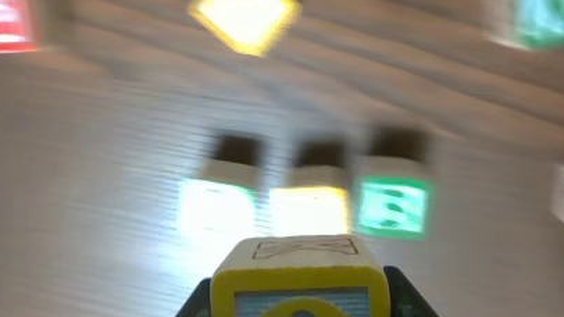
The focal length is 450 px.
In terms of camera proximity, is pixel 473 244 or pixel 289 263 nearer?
pixel 289 263

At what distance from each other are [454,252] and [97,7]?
0.230 metres

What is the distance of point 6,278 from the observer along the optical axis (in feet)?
0.926

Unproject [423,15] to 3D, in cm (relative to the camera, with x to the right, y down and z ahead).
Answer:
(6.8, -6.8, 21.3)

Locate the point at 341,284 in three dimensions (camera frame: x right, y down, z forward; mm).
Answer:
(10, 22, 79)

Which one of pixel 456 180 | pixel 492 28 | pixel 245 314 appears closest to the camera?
pixel 245 314

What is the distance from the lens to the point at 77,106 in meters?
0.243

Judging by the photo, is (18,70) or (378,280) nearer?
(378,280)

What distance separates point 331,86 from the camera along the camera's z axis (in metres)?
0.228

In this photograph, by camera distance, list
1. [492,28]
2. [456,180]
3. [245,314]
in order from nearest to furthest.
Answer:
[245,314] → [492,28] → [456,180]

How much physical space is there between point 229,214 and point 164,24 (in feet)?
0.330

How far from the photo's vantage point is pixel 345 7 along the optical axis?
0.215 meters

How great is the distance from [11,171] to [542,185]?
293 mm

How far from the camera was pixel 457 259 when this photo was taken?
0.826 ft

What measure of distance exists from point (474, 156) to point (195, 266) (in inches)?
6.61

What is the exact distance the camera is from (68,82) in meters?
0.239

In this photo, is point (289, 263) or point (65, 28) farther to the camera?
point (65, 28)

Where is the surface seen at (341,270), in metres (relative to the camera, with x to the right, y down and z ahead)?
(0.010, 0.019, 0.079)

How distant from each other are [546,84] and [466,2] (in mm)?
58

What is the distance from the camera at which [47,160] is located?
0.254 m

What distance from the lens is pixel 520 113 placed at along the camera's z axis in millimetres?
224

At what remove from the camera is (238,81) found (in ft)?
0.758

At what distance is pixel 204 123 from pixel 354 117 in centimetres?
7.9
